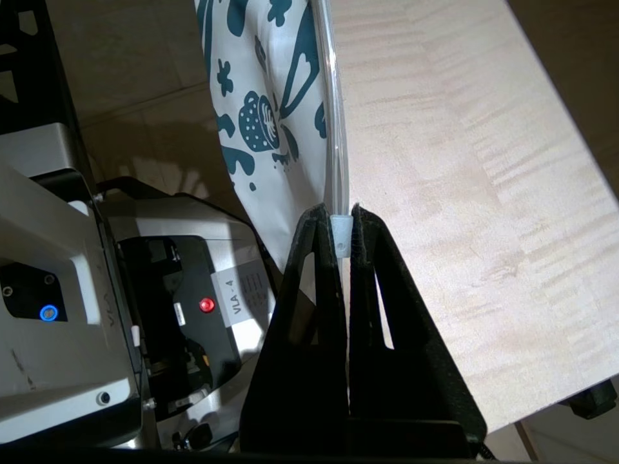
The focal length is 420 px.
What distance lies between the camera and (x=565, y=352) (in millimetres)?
266

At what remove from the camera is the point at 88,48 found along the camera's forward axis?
116.1 centimetres

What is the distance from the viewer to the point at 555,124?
0.303 m

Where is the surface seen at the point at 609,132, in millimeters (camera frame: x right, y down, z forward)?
(222, -74, 305)

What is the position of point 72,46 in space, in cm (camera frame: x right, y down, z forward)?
(-67.3, -52.8, 116.2)

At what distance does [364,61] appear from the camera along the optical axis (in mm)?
304

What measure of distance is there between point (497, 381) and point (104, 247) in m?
0.372

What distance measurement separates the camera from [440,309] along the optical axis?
0.267 meters

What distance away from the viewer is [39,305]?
1.302ft

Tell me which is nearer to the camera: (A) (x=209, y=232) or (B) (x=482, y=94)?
(B) (x=482, y=94)

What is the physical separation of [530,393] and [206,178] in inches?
37.29

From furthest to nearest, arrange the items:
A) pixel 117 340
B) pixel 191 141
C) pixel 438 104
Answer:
pixel 191 141
pixel 117 340
pixel 438 104

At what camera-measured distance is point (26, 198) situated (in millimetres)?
279

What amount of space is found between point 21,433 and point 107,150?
88.4cm

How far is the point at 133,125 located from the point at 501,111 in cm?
103.3

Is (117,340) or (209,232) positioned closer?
(117,340)

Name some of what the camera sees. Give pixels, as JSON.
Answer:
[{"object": "bag", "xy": [271, 96]}]

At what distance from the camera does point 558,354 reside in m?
0.265
